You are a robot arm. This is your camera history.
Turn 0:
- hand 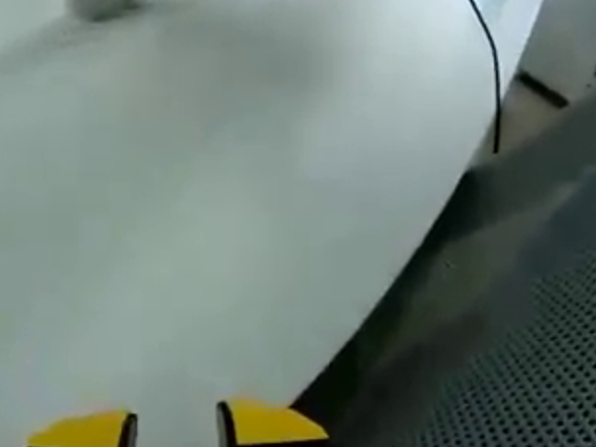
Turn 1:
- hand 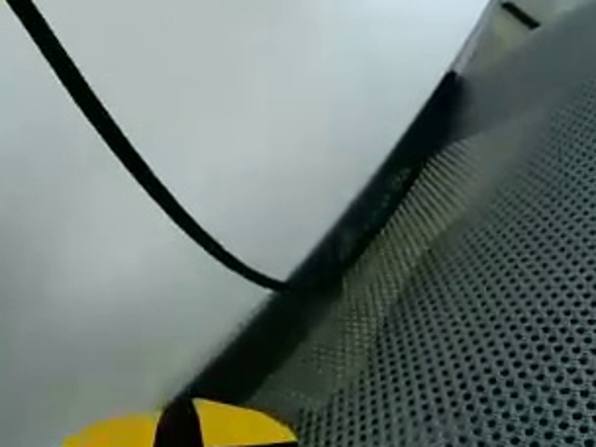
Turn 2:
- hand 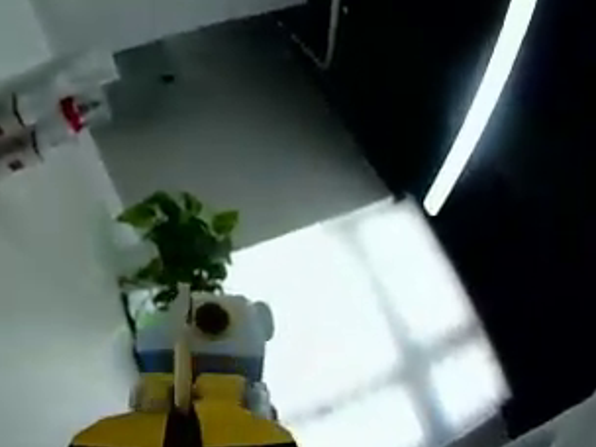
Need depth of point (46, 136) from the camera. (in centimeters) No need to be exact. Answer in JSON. {"answer_cm": 35}
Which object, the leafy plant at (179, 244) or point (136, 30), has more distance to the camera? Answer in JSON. {"answer": "point (136, 30)"}
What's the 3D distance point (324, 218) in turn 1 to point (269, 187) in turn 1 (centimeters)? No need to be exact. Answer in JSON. {"answer_cm": 3}
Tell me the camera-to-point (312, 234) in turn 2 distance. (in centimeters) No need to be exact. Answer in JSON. {"answer_cm": 279}
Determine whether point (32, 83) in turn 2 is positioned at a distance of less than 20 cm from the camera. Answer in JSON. {"answer": false}
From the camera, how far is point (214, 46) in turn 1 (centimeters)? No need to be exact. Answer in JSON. {"answer_cm": 21}
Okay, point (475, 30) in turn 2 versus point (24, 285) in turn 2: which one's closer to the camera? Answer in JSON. {"answer": "point (24, 285) in turn 2"}
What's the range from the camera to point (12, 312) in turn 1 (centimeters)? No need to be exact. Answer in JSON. {"answer_cm": 12}
